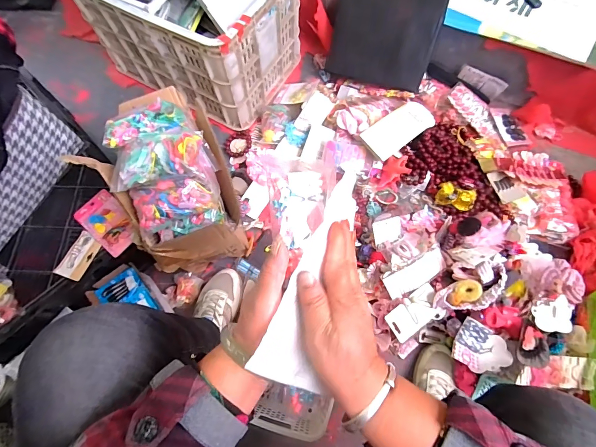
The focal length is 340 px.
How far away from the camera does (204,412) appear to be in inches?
10.56

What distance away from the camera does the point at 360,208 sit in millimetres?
876

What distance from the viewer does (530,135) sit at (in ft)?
3.17

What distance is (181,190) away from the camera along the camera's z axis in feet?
1.88

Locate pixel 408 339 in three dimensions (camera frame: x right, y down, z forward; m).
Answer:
(0.242, 0.253, 0.732)

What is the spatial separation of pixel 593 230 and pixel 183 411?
3.216 feet

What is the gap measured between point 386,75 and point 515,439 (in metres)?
0.93

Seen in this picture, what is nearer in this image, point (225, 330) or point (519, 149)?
point (225, 330)

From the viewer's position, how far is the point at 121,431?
266 mm

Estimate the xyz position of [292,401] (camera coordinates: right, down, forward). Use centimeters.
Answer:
(-0.5, 16.3, 30.6)

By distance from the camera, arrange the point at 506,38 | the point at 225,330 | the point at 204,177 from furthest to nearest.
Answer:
1. the point at 506,38
2. the point at 204,177
3. the point at 225,330

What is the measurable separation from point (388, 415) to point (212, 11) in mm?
815

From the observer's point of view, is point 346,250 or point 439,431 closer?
point 439,431

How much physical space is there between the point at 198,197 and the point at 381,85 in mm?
677

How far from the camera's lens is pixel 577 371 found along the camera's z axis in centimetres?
70.1

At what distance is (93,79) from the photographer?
1.05 m

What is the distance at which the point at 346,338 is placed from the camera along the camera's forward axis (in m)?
0.27

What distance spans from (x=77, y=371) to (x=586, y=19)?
126.4 centimetres

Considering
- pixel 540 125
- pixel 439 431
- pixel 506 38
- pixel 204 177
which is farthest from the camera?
pixel 540 125

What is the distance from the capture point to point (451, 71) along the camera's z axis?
0.96m

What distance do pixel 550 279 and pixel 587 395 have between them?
1.014 feet

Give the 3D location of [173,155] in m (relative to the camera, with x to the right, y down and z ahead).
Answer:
(-0.204, -0.112, 0.549)

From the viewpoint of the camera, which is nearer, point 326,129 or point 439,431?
point 439,431
